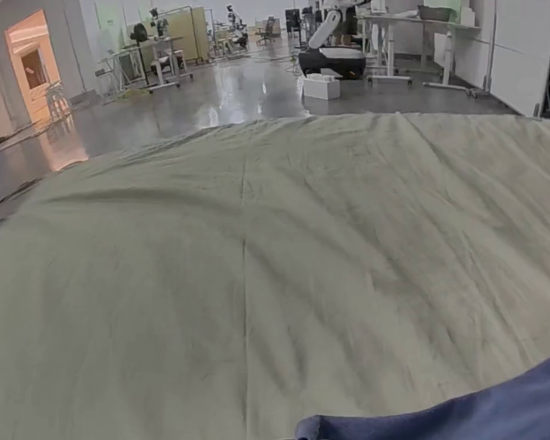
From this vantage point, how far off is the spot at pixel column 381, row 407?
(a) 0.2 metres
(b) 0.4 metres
a

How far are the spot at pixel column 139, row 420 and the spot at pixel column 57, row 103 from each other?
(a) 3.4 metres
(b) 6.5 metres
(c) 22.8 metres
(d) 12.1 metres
b

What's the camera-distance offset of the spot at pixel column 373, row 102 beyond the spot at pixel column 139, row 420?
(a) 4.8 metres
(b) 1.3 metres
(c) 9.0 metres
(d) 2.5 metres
d

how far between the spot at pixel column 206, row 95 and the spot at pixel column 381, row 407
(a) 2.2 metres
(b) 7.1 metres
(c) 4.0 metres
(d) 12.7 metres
c

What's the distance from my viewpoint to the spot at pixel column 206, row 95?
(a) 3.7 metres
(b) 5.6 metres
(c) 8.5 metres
a

